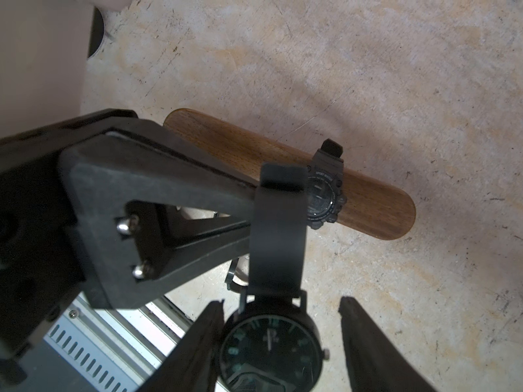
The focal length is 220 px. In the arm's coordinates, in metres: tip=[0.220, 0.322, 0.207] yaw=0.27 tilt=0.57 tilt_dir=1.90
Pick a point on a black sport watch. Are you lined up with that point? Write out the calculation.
Black sport watch: at (324, 197)
Where the gripper would land: (280, 318)
Gap right in the image: about 0.033 m
Gap up in the image: about 0.056 m
Image right, in the arm's axes = (cos(yaw), sin(yaw)) = (cos(0.27), sin(0.27)) = (0.964, 0.267)
Image up, in the arm's axes = (-sin(yaw), cos(yaw)) = (-0.267, 0.964)
Move = gap right * image right + gap up * image up = 0.033 * (0.964, 0.267) + 0.056 * (-0.267, 0.964) = (0.017, 0.063) m
Goal = tip + move = (0.220, 0.322) + (0.017, 0.063) = (0.237, 0.385) m
Length of the move = sqrt(0.017^2 + 0.063^2) = 0.065 m
Lined up (within 0.02 m)? 0.065 >= 0.02, so no
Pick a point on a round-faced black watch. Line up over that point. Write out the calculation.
Round-faced black watch: at (271, 353)
Where the gripper would land: (280, 318)
Gap right in the image: about -0.003 m
Gap up in the image: about -0.004 m
Image right, in the arm's axes = (cos(yaw), sin(yaw)) = (cos(0.27), sin(0.27)) = (0.964, 0.267)
Image up, in the arm's axes = (-sin(yaw), cos(yaw)) = (-0.267, 0.964)
Move = gap right * image right + gap up * image up = -0.003 * (0.964, 0.267) + (-0.004) * (-0.267, 0.964) = (-0.002, -0.005) m
Goal = tip + move = (0.220, 0.322) + (-0.002, -0.005) = (0.218, 0.317) m
Length of the move = sqrt((-0.002)^2 + (-0.005)^2) = 0.005 m
Lined up before the move (within 0.02 m)? 0.005 < 0.02, so yes
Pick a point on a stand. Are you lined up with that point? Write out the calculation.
Stand: at (371, 207)
Where the gripper would land: (280, 318)
Gap right in the image: about 0.081 m
Gap up in the image: about 0.050 m
Image right, in the arm's axes = (cos(yaw), sin(yaw)) = (cos(0.27), sin(0.27)) = (0.964, 0.267)
Image up, in the arm's axes = (-sin(yaw), cos(yaw)) = (-0.267, 0.964)
Move = gap right * image right + gap up * image up = 0.081 * (0.964, 0.267) + 0.050 * (-0.267, 0.964) = (0.065, 0.070) m
Goal = tip + move = (0.220, 0.322) + (0.065, 0.070) = (0.285, 0.392) m
Length of the move = sqrt(0.065^2 + 0.070^2) = 0.096 m
Lined up (within 0.02 m)? 0.096 >= 0.02, so no
